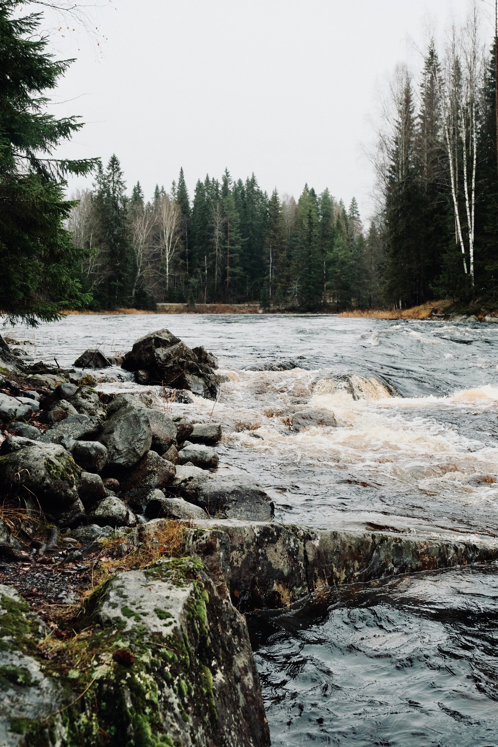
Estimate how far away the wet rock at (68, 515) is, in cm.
393.9
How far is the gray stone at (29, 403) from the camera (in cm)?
641.0
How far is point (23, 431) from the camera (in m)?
5.04
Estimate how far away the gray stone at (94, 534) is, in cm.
373.4
